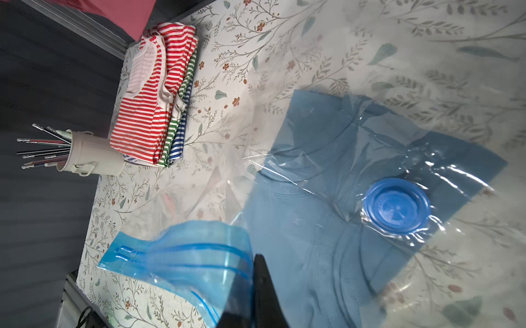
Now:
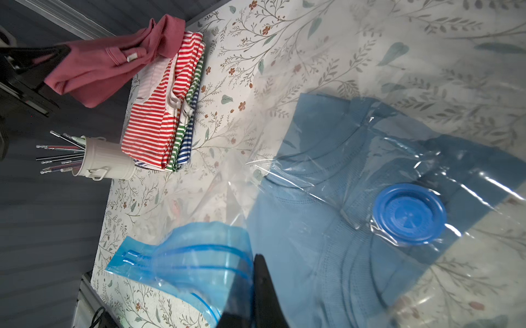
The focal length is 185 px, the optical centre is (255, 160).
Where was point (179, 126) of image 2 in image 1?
[171, 121]
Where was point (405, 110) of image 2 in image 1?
[393, 108]
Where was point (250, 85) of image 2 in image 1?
[244, 81]
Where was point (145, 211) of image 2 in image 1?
[135, 207]
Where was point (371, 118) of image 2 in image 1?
[362, 115]
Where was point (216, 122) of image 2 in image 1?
[209, 117]
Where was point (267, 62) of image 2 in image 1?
[261, 59]
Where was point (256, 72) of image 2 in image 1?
[250, 68]
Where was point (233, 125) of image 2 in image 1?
[227, 120]
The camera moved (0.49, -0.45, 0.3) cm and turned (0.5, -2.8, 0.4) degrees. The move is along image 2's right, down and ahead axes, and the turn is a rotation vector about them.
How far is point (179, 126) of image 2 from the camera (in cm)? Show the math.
In image 1: (171, 121)
Lens distortion: small
Corrected for the turn = (171, 121) rotated by (-0.5, 2.8, -0.4) degrees = (182, 124)
Parallax in x = 182 - 179 = 3 px, too small to triangulate
Depth ~ 37.2 cm
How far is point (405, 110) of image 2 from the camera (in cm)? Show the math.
In image 1: (393, 108)
Lens distortion: small
Corrected for the turn = (393, 108) rotated by (-0.5, 2.8, -0.4) degrees = (407, 107)
Parallax in y = 107 - 110 = -3 px, too small to triangulate
Depth ~ 19.5 cm
